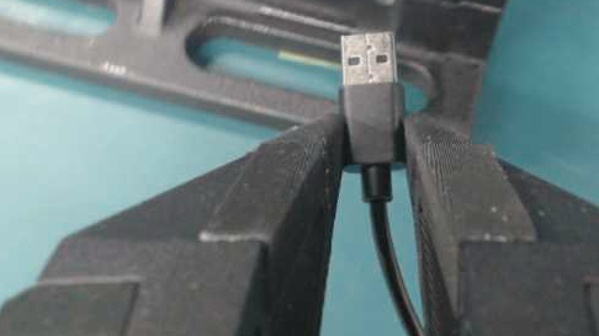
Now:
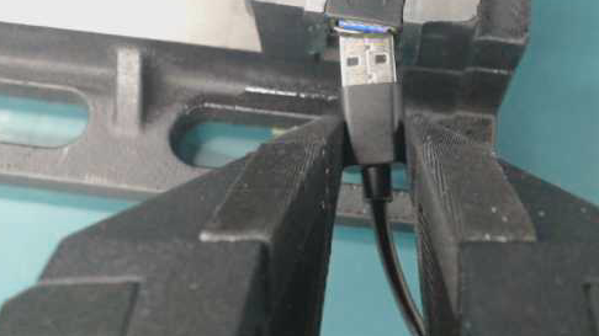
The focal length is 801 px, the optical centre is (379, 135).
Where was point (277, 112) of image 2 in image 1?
[287, 34]
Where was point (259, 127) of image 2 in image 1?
[268, 48]
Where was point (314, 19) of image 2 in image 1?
out of view
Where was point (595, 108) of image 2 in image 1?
[580, 68]
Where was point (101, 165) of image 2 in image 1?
[122, 56]
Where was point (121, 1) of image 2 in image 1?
out of view
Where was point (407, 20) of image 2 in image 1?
out of view
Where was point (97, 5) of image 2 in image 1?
out of view
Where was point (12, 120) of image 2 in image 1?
[48, 13]
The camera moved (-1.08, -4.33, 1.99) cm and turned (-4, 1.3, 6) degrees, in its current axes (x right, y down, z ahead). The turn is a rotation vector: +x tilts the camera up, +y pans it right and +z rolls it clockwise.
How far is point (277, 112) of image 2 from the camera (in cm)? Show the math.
In image 1: (287, 34)
Lens distortion: small
Corrected for the turn = (287, 34) rotated by (4, -1.3, -6) degrees = (254, -12)
Shift in y = -12 - 112 = -124 px
Pixels from centre = -12 - 135 = -147 px
Depth = (focal length · move down - pixels from centre · move ahead) / shift = (801 · (-4.33) - (-147) · 1.99) / (-124) = (-3468.33 - (-292.53)) / (-124) = -3175.8 / (-124) = 25.6 cm
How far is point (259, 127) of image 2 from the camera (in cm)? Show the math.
In image 1: (268, 48)
Lens distortion: small
Corrected for the turn = (268, 48) rotated by (4, -1.3, -6) degrees = (237, 4)
Shift in y = 4 - 127 = -123 px
Pixels from centre = 4 - 135 = -131 px
Depth = (focal length · move down - pixels from centre · move ahead) / shift = (801 · (-4.33) - (-131) · 1.99) / (-123) = (-3468.33 - (-260.69)) / (-123) = -3207.64 / (-123) = 26.1 cm
